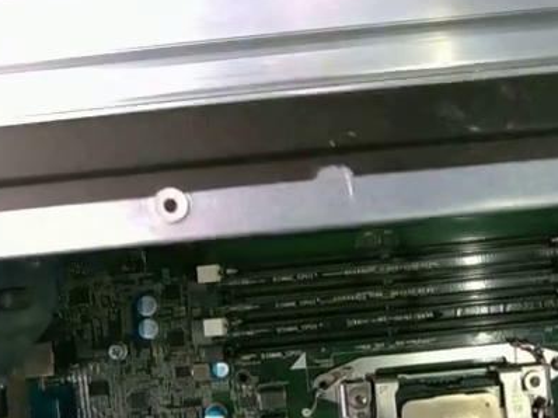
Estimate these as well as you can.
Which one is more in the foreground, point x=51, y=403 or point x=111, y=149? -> point x=111, y=149
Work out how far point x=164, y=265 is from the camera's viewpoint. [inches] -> 8.8 inches
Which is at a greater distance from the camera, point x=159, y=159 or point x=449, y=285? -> point x=449, y=285
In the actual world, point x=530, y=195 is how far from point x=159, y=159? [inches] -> 2.0 inches
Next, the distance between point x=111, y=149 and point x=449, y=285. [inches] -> 7.1 inches
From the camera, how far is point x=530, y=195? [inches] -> 3.1 inches
